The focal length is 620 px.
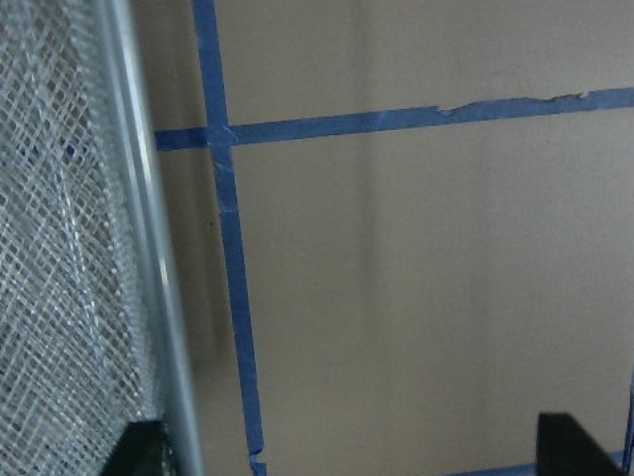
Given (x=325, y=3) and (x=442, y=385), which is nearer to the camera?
(x=325, y=3)

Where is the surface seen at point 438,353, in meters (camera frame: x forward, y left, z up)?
(0.365, -0.071, -0.067)

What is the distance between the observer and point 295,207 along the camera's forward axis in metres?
0.319

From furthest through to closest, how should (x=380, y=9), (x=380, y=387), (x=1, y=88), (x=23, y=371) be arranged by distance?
(x=380, y=387) > (x=23, y=371) > (x=380, y=9) > (x=1, y=88)

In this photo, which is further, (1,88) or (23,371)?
(23,371)

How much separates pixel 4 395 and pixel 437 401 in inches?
9.52

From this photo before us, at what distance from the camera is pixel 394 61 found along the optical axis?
0.296m

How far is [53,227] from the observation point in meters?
0.290

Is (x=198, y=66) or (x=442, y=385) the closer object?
(x=198, y=66)

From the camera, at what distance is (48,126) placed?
274 millimetres

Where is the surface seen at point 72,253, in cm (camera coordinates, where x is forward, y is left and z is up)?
(29.7, 11.9, -0.8)

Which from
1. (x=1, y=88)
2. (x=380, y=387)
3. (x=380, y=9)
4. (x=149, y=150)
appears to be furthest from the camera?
(x=380, y=387)

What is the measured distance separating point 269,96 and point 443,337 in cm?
17.2

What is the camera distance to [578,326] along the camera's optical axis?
14.59 inches

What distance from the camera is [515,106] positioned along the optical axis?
0.312m

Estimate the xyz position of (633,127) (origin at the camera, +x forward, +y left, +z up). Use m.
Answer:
(0.325, -0.165, 0.058)

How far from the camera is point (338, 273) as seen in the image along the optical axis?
337 millimetres

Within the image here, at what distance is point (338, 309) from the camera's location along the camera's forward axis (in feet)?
1.136

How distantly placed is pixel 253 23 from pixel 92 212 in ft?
0.388

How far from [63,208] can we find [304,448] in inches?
8.00

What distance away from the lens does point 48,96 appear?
269 mm

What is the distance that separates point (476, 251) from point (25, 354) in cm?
24.2

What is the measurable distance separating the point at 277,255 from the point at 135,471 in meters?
0.207
